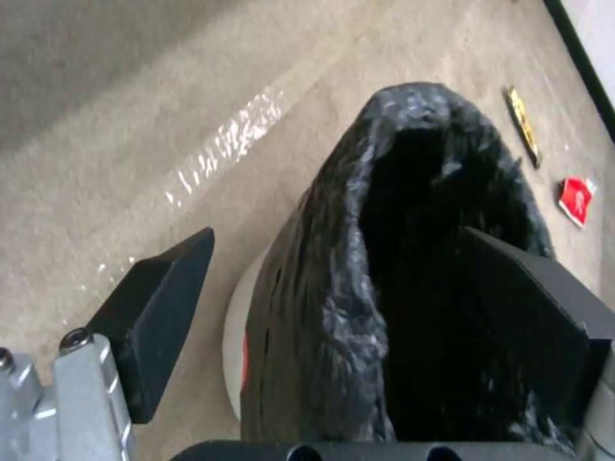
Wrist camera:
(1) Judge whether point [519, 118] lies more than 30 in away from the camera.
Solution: Yes.
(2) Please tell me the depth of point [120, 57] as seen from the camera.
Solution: 15.0 in.
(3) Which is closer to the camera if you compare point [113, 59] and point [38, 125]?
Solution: Point [38, 125].
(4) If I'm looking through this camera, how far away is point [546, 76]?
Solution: 47.1 in.
